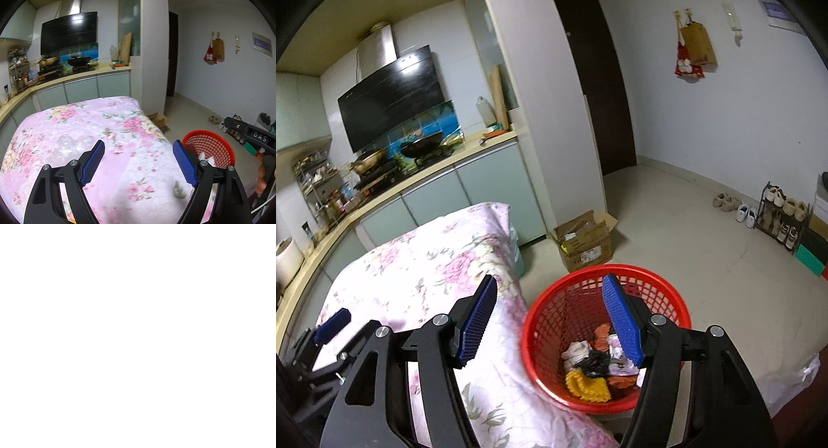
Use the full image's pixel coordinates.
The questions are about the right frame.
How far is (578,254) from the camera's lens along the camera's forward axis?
1079 millimetres

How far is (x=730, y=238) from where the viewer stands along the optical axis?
1010 millimetres

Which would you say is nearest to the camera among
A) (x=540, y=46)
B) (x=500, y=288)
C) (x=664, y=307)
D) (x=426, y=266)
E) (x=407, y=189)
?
(x=664, y=307)

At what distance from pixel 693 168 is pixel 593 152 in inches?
48.55

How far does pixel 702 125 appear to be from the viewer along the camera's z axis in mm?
1280

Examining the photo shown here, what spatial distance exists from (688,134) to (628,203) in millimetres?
868

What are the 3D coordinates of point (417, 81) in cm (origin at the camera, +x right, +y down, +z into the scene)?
(-95.1, -102.2, 103.9)

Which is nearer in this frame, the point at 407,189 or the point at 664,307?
the point at 664,307

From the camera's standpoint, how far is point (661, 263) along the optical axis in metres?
1.063

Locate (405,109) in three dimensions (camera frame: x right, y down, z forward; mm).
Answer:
(-1049, -829, 1099)

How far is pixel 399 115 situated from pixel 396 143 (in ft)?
0.817

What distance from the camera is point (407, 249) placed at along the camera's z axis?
463 millimetres

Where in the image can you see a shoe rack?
(782, 220)

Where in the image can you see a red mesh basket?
(606, 341)

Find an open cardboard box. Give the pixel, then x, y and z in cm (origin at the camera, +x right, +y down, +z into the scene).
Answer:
(584, 241), at (16.3, 8.8, 106.3)

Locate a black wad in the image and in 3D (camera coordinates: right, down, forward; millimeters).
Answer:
(593, 363), at (64, 210, 267)

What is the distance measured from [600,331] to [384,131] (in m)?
1.751

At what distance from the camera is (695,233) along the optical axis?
3.806 feet

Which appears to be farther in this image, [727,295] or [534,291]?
[534,291]

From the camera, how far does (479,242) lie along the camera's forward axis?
0.409 meters

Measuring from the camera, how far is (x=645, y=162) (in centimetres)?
217.1
